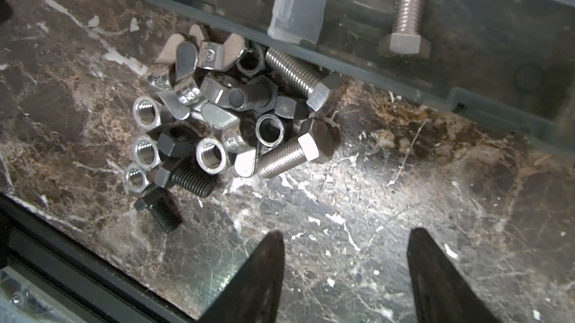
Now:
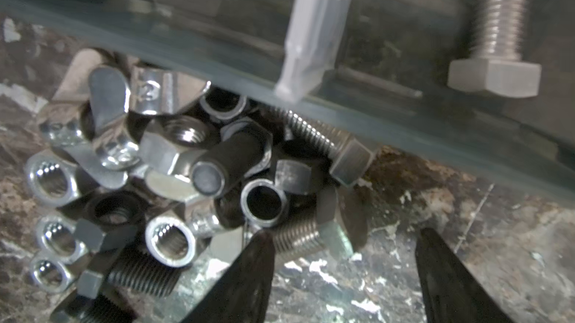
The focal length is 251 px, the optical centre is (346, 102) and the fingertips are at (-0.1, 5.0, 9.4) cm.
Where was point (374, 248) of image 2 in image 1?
[341, 173]
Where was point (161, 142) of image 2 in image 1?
[213, 83]
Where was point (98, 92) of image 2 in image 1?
[181, 57]
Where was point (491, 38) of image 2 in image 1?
[403, 23]
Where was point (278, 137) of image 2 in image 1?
[281, 89]
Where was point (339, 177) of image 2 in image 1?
[311, 104]
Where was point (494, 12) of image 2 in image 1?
[404, 8]
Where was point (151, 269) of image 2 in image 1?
[197, 176]
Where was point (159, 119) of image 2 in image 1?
[213, 73]
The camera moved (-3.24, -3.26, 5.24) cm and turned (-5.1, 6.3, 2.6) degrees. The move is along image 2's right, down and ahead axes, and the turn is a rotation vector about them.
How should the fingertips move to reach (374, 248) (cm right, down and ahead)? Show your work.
Same point in image 1: (341, 173)
Lens distortion: small
Without the rotation = (341, 173) rotated by (5.1, -6.3, -2.6) degrees = (316, 151)
Parallax in y = 151 - 248 = -97 px
Pixels from centre = 151 - 102 = 49 px
Depth = (focal length * move down - pixels from centre * move ahead) / parallax = (251 * (-3.26) - 49 * 5.24) / (-97) = (-818.26 - 256.76) / (-97) = -1075.02 / (-97) = 11.1 cm
Right of the camera ~ 1.3 cm
Down from the camera ~ 6.1 cm
From the fingertips = (right, down, depth) - fingertips = (1.3, 6.1, 11.1) - (-0.1, 5.0, 9.4) = (1.4, 1.1, 1.7) cm
Between the fingers? maybe
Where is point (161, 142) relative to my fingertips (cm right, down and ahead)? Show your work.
Same point in image 1: (213, 83)
Lens distortion: small
Without the rotation = (213, 83) rotated by (5.1, -6.3, -2.6) degrees = (172, 65)
Parallax in y = 65 - 142 = -77 px
Pixels from centre = 65 - 102 = -37 px
Depth = (focal length * move down - pixels from centre * move ahead) / parallax = (251 * (-3.26) - (-37) * 5.24) / (-77) = (-818.26 - (-193.88)) / (-77) = -624.38 / (-77) = 8.1 cm
Right of the camera = (x - centre x) * depth / focal length = (161 - 346) * 8.1 / 251 = -6.0 cm
Down from the camera = (y - centre y) * depth / focal length = (142 - 102) * 8.1 / 251 = 1.3 cm
From the fingertips = (right, down, depth) - fingertips = (-6.0, 1.3, 8.1) - (-0.1, 5.0, 9.4) = (-5.9, -3.7, -1.3) cm
Between the fingers? no
